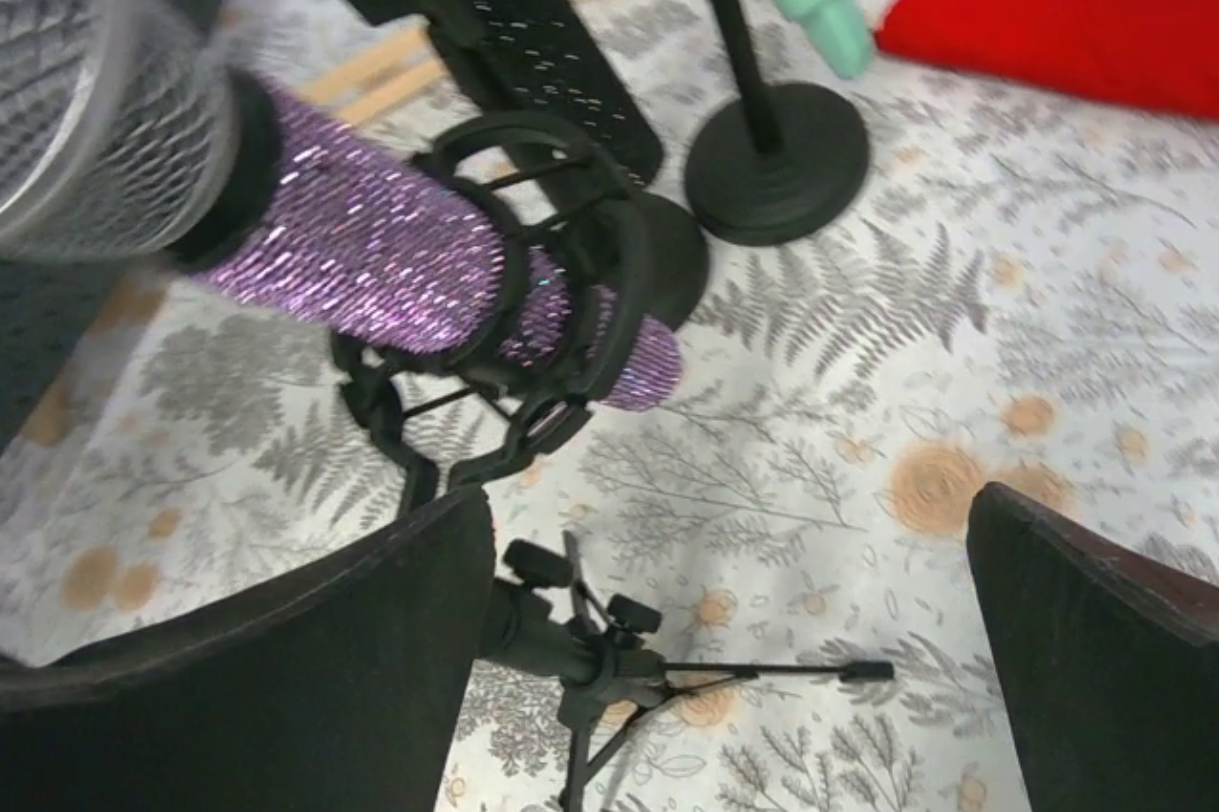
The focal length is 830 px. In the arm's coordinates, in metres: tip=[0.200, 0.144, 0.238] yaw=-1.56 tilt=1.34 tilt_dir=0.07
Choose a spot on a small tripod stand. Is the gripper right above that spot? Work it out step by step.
Small tripod stand: at (587, 650)
Going straight down, the gripper lands at: (881, 675)
Offset right in the image ~ -0.092 m
Offset up in the image ~ 0.001 m
Image right, in the arm's axes = (cos(yaw), sin(yaw)) = (cos(-1.56), sin(-1.56)) = (0.011, -1.000)
Image up, in the arm's axes = (-sin(yaw), cos(yaw)) = (1.000, 0.011)
Move = offset right * image right + offset up * image up = -0.092 * (0.011, -1.000) + 0.001 * (1.000, 0.011) = (0.000, 0.092) m
Goal = tip + move = (0.200, 0.144) + (0.000, 0.092) = (0.200, 0.236) m
Distance to move = sqrt(0.000**2 + 0.092**2) = 0.092 m
Lined up (within 0.02 m)? 0.092 >= 0.02, so no
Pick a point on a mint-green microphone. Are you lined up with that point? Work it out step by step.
Mint-green microphone: at (835, 23)
Going straight down, the gripper lands at: (881, 675)
Offset right in the image ~ 0.016 m, after correcting for the viewing angle (in raw pixels, the point is left of the landing spot)
Offset up in the image ~ 0.246 m
Image right, in the arm's axes = (cos(yaw), sin(yaw)) = (cos(-1.56), sin(-1.56)) = (0.011, -1.000)
Image up, in the arm's axes = (-sin(yaw), cos(yaw)) = (1.000, 0.011)
Move = offset right * image right + offset up * image up = 0.016 * (0.011, -1.000) + 0.246 * (1.000, 0.011) = (0.246, -0.013) m
Goal = tip + move = (0.200, 0.144) + (0.246, -0.013) = (0.446, 0.131) m
Distance to move = sqrt(0.246**2 + (-0.013)**2) = 0.246 m
Lined up (within 0.02 m)? 0.246 >= 0.02, so no
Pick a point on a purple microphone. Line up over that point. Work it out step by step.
Purple microphone: at (104, 151)
Going straight down, the gripper lands at: (881, 675)
Offset right in the image ~ -0.068 m
Offset up in the image ~ 0.032 m
Image right, in the arm's axes = (cos(yaw), sin(yaw)) = (cos(-1.56), sin(-1.56)) = (0.011, -1.000)
Image up, in the arm's axes = (-sin(yaw), cos(yaw)) = (1.000, 0.011)
Move = offset right * image right + offset up * image up = -0.068 * (0.011, -1.000) + 0.032 * (1.000, 0.011) = (0.031, 0.068) m
Goal = tip + move = (0.200, 0.144) + (0.031, 0.068) = (0.231, 0.212) m
Distance to move = sqrt(0.031**2 + 0.068**2) = 0.075 m
Lined up before moving (within 0.02 m)? 0.075 >= 0.02, so no
